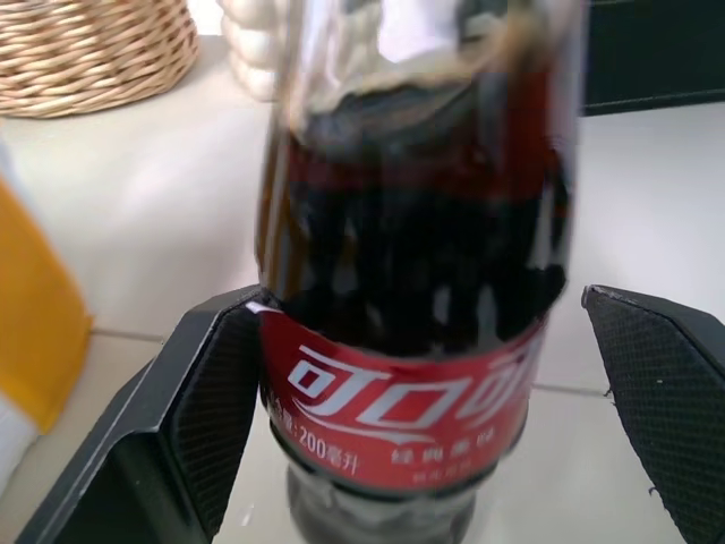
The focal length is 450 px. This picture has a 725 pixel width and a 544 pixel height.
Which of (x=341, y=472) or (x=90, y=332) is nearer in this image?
(x=341, y=472)

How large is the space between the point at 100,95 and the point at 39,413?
281 millimetres

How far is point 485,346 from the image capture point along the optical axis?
69 mm

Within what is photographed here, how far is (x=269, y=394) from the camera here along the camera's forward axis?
80mm

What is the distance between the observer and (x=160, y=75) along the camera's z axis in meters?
0.371

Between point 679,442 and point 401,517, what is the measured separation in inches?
1.99

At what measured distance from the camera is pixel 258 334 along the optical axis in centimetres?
7.8

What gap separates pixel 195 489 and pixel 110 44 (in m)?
0.370

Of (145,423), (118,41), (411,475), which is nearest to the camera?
(145,423)

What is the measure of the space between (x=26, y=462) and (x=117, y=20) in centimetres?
31.2

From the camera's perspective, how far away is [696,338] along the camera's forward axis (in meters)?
0.066

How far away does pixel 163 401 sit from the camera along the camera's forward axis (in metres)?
0.058

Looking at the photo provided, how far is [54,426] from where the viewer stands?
168 mm

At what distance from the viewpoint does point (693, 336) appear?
0.067m

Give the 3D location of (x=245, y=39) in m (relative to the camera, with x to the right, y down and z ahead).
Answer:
(-0.084, -0.172, 0.327)

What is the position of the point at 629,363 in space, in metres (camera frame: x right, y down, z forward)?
(0.049, 0.017, 0.081)

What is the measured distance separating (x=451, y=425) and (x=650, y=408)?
0.034 m

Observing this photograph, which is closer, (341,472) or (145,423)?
(145,423)

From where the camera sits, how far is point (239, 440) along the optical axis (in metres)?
0.073

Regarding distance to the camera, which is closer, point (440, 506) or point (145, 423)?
point (145, 423)

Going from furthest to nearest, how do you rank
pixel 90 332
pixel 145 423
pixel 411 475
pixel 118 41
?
pixel 118 41, pixel 90 332, pixel 411 475, pixel 145 423

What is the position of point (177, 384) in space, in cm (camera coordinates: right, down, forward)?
(-2.5, 1.5, 6.0)

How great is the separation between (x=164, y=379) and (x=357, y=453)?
0.110ft
